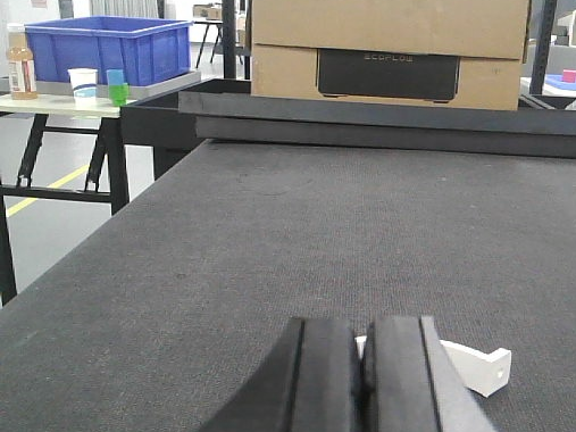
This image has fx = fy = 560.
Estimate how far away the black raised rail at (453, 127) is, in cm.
97.3
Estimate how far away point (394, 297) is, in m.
0.476
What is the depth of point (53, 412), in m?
0.326
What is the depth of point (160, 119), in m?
1.296
